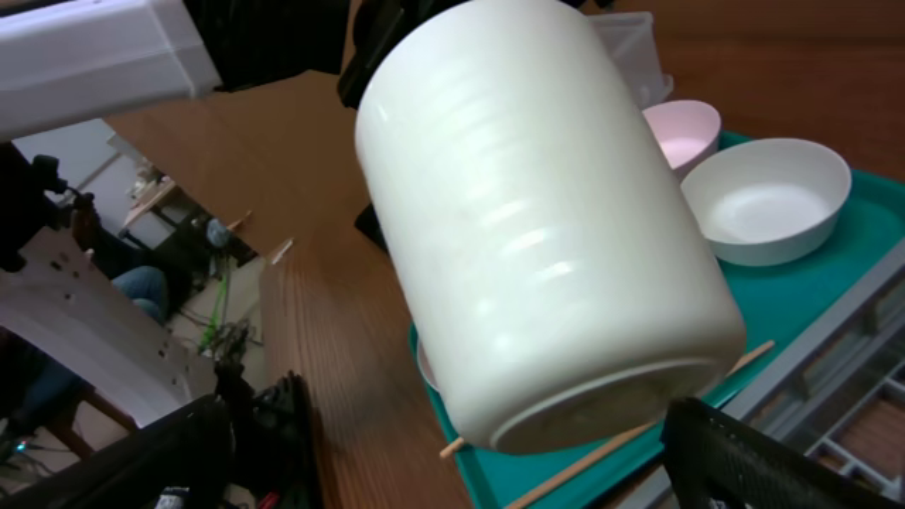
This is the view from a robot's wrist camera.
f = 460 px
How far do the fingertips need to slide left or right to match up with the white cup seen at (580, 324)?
Right by 1.0 in

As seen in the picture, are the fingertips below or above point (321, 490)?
Above

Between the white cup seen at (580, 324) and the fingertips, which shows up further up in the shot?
The white cup seen at (580, 324)

